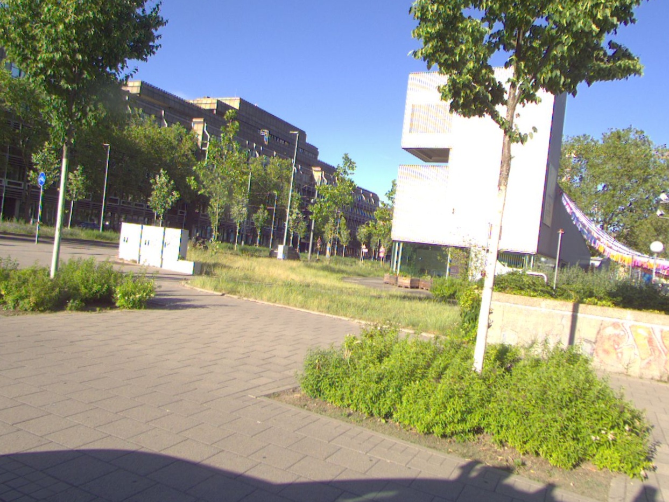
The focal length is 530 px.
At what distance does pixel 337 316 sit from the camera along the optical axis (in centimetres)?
1035

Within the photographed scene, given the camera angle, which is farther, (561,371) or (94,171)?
(94,171)

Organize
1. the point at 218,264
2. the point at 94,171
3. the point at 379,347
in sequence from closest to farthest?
the point at 379,347 < the point at 218,264 < the point at 94,171

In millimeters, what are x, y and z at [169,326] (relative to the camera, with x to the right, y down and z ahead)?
(-2351, 1039, 7593)

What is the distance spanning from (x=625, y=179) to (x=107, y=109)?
67.3 m

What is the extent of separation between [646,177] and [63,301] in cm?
7530

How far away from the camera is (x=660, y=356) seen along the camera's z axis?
25.1 feet

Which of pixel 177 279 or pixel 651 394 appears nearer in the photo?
pixel 651 394

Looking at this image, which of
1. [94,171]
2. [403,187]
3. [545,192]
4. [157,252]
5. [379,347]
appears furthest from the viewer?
[94,171]

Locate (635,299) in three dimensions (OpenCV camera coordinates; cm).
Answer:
(721, 111, 1257)

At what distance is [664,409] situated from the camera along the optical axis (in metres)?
5.96

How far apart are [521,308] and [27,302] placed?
7.49 m

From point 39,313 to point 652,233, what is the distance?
69955 mm

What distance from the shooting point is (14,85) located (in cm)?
5549

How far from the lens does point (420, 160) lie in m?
38.9

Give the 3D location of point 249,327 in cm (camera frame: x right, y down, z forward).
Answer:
(-131, 114, 820)

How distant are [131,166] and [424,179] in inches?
1834

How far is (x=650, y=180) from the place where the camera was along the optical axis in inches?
2456

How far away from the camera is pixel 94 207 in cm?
7774

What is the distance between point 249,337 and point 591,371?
14.4ft

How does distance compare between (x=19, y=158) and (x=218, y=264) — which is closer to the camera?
(x=218, y=264)

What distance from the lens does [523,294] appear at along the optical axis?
8.85m

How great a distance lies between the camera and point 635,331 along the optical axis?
781 cm
